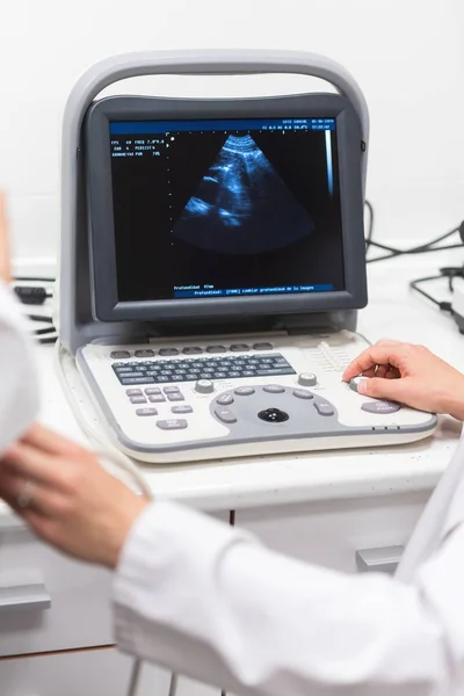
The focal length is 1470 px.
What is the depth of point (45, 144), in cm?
191.4
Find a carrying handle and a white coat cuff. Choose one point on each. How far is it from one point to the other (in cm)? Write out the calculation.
Carrying handle: at (209, 69), depth ~ 160.3 cm
White coat cuff: at (162, 566), depth ~ 114.9 cm
Difference across the image ~ 47.6 cm
Depth difference = 160.3 - 114.9 = 45.4 cm
Straight-line distance = sqrt(difference across the image**2 + depth difference**2) = sqrt(47.6**2 + 45.4**2) = 65.8 cm
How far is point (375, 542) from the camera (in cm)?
152.0
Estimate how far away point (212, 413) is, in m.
1.503
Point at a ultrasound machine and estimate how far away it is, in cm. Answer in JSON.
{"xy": [219, 263], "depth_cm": 163.1}
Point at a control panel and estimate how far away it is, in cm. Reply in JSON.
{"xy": [240, 398], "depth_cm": 153.9}
